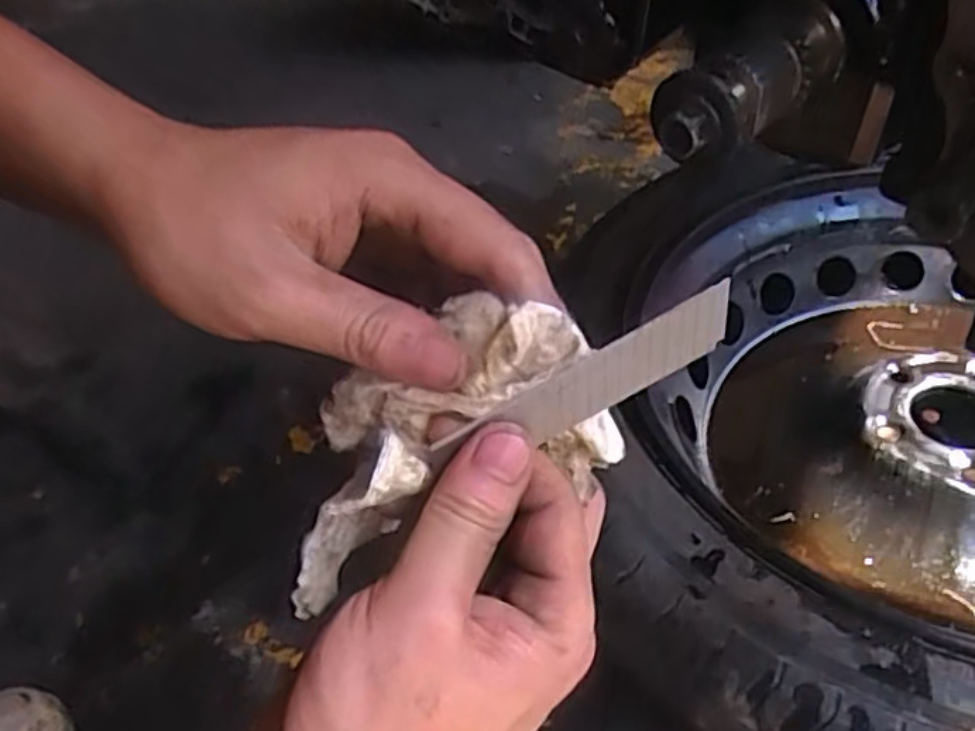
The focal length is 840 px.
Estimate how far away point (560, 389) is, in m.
0.24
